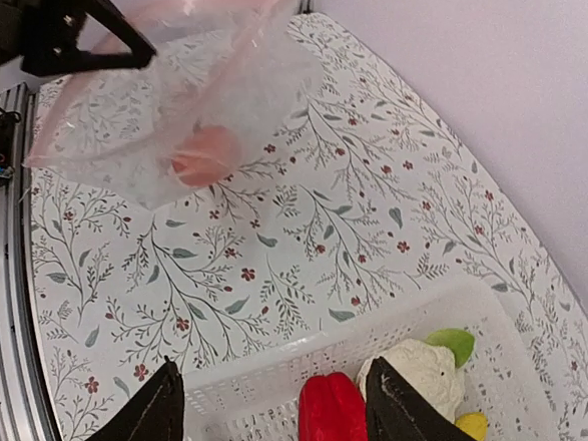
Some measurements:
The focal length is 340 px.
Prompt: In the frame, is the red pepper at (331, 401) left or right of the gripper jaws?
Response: Right.

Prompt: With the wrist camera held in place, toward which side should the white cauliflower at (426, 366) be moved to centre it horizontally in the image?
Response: Left.

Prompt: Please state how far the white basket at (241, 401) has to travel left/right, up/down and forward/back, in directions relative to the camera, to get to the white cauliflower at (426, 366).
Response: 16.8 cm to the right, 3.4 cm up, 1.4 cm back.

